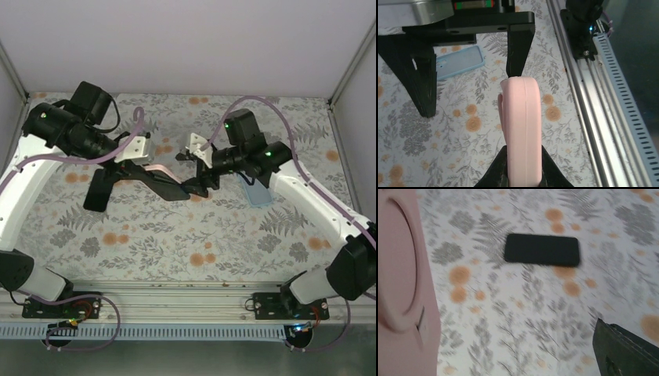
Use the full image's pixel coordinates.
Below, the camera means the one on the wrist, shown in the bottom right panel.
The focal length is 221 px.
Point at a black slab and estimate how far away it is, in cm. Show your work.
Position in the image: (542, 250)
Edges: (504, 247), (580, 252)
Apparent size = sqrt((580 - 504)^2 + (252 - 247)^2) = 76 px
True size ≈ 14.7 cm
Distance from the camera = focal length * true size / apparent size = 221 * 14.7 / 76 = 42.7 cm
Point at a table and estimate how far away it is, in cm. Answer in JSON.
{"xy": [612, 212], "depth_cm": 50.1}
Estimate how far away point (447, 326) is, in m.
0.355
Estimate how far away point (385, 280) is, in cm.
7.7
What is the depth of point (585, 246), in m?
0.445
